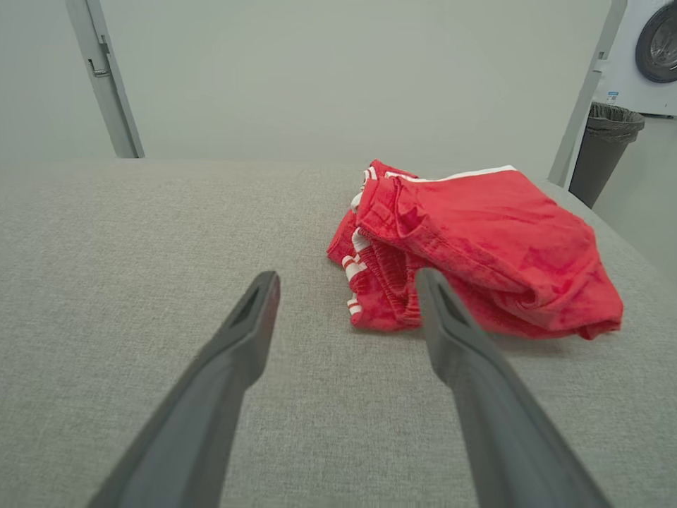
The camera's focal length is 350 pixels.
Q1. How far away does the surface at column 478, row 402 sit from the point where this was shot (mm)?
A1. 69 mm

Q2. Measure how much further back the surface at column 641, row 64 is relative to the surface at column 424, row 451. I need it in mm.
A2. 1814 mm

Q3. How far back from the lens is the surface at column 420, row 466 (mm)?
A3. 179 mm

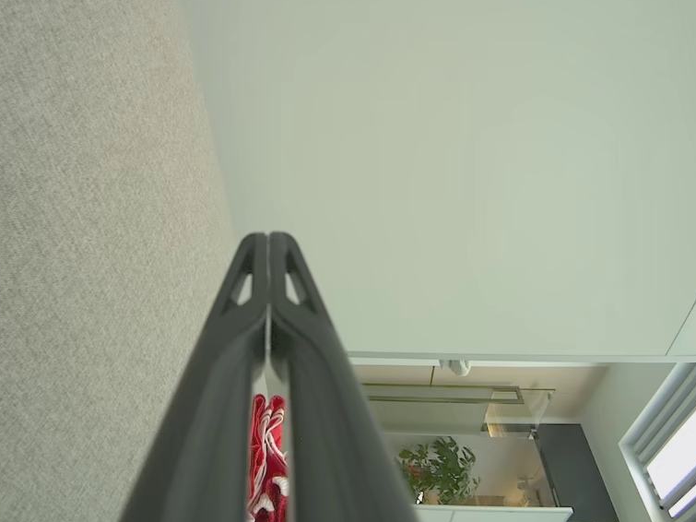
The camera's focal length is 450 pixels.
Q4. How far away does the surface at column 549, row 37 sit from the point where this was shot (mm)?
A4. 657 mm

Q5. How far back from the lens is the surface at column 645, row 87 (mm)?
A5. 711 mm

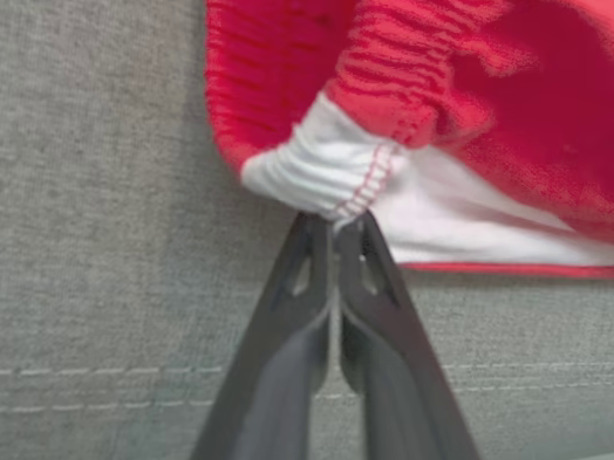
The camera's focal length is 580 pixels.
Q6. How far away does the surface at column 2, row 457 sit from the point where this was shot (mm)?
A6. 104 mm

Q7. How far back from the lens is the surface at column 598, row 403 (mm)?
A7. 193 mm

